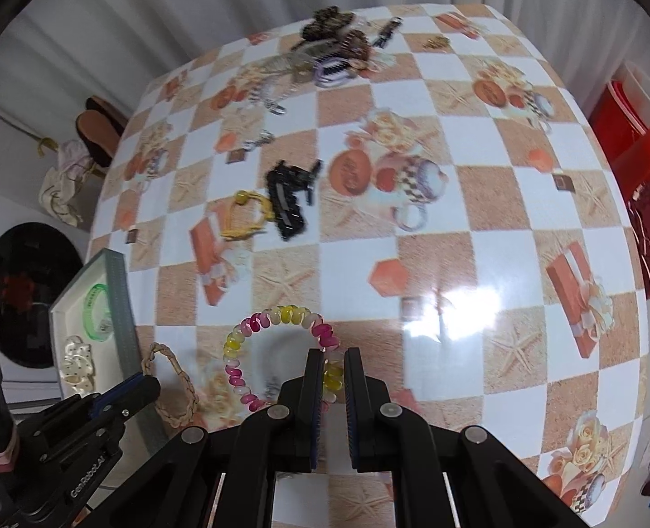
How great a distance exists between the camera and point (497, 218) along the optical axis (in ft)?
0.68

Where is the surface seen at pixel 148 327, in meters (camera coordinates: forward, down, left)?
(0.267, 0.068, 0.203)

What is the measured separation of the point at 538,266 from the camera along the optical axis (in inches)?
7.39

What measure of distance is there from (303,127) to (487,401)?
0.32m

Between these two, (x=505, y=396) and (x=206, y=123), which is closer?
(x=505, y=396)

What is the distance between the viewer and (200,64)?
40.1 cm

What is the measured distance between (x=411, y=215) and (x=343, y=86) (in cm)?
19.0

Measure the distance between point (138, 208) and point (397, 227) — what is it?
33.6 cm

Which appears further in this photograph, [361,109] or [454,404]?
[361,109]

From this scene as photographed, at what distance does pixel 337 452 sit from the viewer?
0.626 ft

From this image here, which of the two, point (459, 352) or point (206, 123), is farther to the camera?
point (206, 123)

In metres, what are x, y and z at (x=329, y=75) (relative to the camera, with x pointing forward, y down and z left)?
(0.298, -0.242, -0.004)

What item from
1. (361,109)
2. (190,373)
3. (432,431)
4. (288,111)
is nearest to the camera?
(432,431)

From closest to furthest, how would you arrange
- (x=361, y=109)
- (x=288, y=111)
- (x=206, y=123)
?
(x=361, y=109)
(x=288, y=111)
(x=206, y=123)

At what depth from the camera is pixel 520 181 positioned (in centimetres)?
20.9

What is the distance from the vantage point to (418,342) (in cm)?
20.0

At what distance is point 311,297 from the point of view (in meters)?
0.23

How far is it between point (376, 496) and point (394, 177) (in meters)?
0.28

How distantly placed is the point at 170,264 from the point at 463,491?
0.32 m

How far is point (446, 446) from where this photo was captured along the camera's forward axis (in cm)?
5.8

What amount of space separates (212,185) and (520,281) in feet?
1.06

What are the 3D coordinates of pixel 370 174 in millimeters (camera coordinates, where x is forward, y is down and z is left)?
(246, -83, -41)

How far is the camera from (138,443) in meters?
0.23
